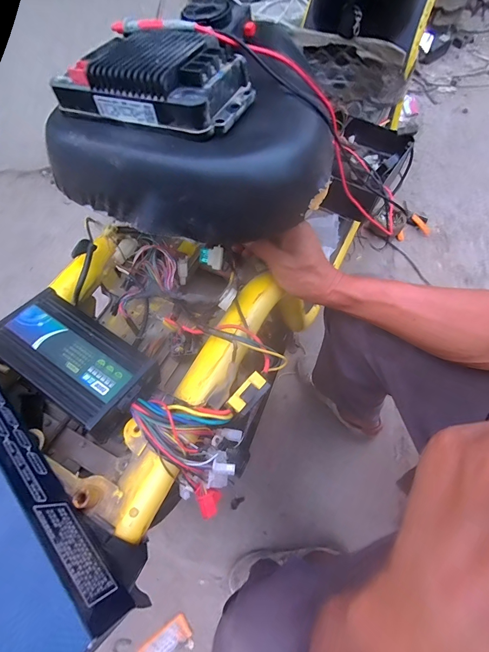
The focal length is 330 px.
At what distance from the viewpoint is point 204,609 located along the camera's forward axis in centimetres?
70.0

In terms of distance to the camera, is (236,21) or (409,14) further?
(409,14)

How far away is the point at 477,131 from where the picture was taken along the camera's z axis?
1.26 metres

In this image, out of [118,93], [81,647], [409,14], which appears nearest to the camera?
[81,647]

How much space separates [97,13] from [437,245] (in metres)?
1.84

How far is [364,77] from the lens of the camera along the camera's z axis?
716 millimetres

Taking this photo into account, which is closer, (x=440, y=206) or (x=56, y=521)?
(x=56, y=521)

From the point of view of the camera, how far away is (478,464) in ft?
0.37

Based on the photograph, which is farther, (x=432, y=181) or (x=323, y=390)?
(x=432, y=181)

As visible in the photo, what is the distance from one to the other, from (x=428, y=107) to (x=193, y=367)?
1.55m

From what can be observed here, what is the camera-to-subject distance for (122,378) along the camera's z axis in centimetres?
30.9

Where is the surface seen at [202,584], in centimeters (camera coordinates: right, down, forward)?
(-9.4, 57.2, 71.9)

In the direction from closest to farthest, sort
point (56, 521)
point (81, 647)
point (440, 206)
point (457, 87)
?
1. point (81, 647)
2. point (56, 521)
3. point (440, 206)
4. point (457, 87)

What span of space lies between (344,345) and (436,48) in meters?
1.71

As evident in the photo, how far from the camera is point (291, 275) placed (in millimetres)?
380

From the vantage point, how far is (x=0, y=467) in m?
0.22

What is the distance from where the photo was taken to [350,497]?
2.550 ft

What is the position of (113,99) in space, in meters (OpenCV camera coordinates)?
(-0.106, -0.184, 0.263)

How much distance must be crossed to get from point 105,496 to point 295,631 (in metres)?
0.22

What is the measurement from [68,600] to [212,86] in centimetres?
35.7

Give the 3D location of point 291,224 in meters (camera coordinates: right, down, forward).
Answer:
(0.043, -0.093, 0.300)

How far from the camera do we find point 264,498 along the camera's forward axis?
0.79 meters

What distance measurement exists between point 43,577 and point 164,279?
284 millimetres
